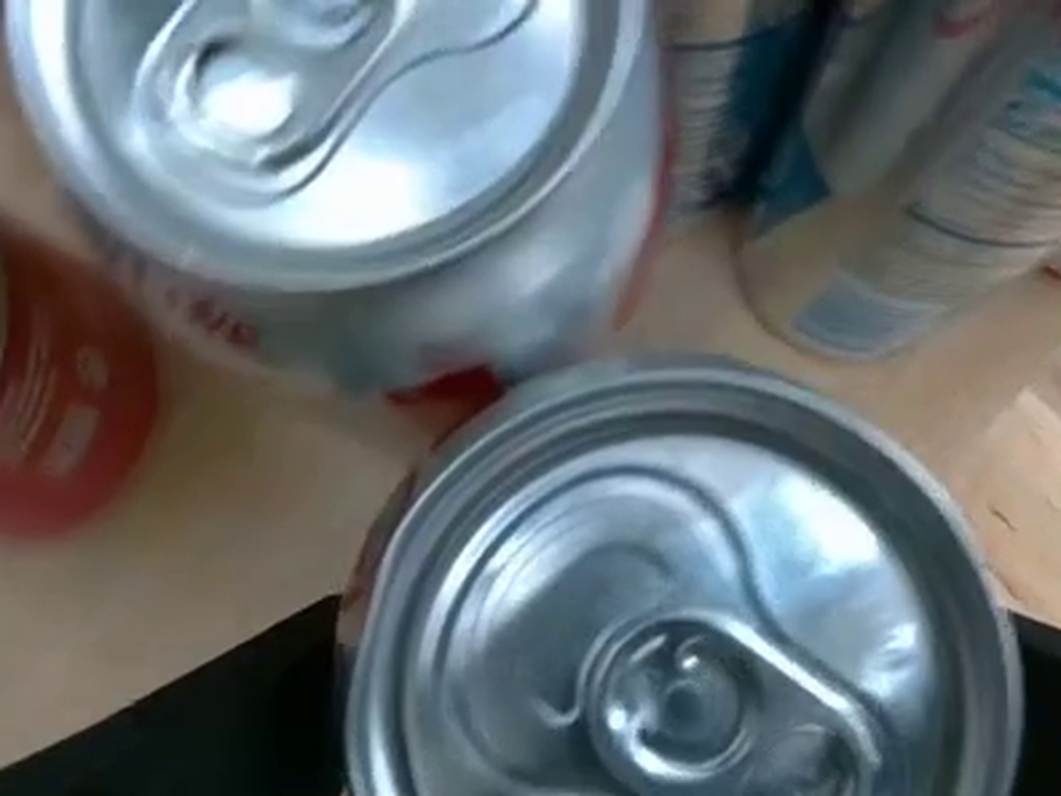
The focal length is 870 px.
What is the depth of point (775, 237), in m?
0.168
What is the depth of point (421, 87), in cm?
7.7
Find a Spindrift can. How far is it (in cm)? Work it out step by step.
Location: (681, 706)
Opposite edges: (357, 661), (1016, 661)
Apparent size = 1016 - 357 = 659 px
Physical size: about 5.9 cm
Distance = focal length * physical size / apparent size = 870 * 5.9 / 659 = 7.8 cm
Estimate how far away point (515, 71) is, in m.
0.077
